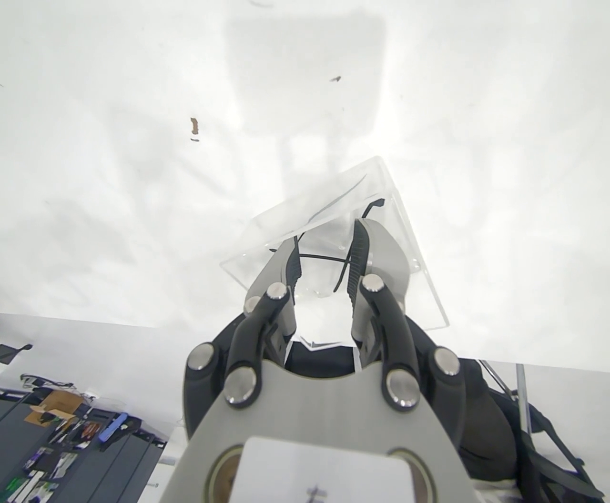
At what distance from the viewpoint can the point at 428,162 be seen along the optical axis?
11.1cm

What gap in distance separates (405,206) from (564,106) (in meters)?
0.077

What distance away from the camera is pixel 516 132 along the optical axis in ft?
0.327

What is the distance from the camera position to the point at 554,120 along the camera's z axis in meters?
0.096

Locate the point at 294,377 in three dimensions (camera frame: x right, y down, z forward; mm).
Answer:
(-8, 41, 61)

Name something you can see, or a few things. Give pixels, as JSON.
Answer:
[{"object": "clear tray", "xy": [424, 296]}, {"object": "loose zip tie", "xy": [319, 257]}]

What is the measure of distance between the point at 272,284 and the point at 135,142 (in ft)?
0.386

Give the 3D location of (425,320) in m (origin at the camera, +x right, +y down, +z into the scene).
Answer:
(0.093, 0.078, 0.193)

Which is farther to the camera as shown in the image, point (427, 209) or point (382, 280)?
point (427, 209)

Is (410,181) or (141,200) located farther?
(141,200)

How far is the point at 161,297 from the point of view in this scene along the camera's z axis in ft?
0.690

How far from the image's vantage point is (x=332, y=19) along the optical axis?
8.4 cm

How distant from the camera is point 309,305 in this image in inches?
7.70

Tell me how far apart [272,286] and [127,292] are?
217 mm

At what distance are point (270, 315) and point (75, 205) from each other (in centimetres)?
18.3

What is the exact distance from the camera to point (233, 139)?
0.376 ft

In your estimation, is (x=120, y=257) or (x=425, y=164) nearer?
(x=425, y=164)

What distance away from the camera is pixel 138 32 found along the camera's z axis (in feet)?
0.301
